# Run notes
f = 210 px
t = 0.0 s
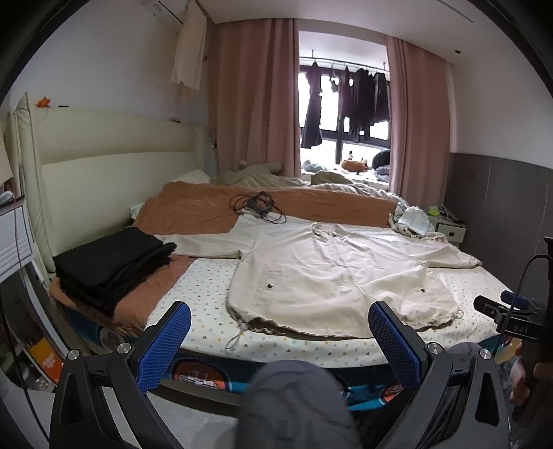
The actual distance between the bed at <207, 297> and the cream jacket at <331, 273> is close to 360 millimetres.
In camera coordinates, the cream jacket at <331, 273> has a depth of 613 millimetres.
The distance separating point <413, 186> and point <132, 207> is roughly 2323 millimetres.
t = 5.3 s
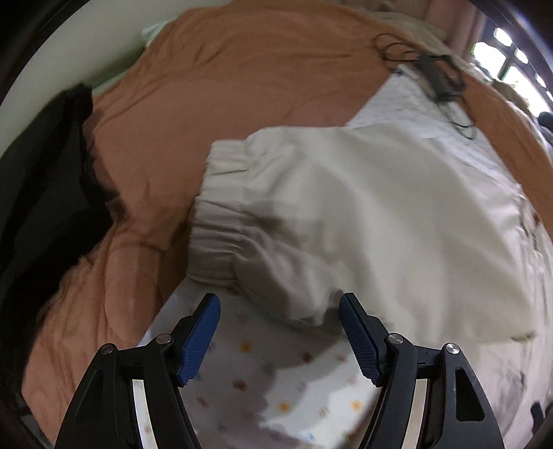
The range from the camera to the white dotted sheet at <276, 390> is 103 millimetres.
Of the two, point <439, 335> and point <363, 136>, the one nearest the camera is point <439, 335>.
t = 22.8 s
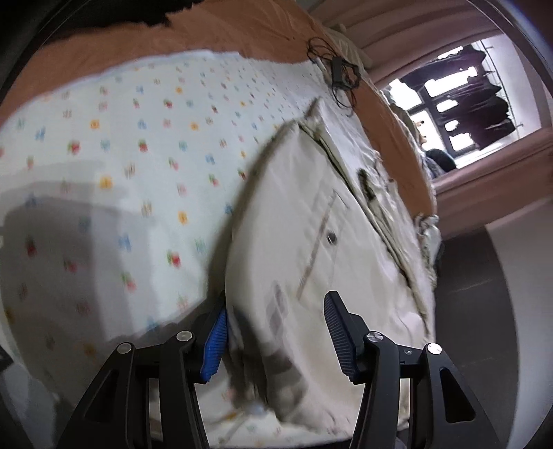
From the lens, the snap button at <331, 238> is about 215 millimetres away.
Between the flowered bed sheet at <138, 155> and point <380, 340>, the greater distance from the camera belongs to the flowered bed sheet at <138, 155>.
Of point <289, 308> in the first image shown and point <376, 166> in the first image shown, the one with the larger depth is point <376, 166> in the first image shown.
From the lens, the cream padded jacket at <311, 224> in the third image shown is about 198 millimetres away.
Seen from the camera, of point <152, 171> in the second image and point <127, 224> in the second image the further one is point <152, 171> in the second image.
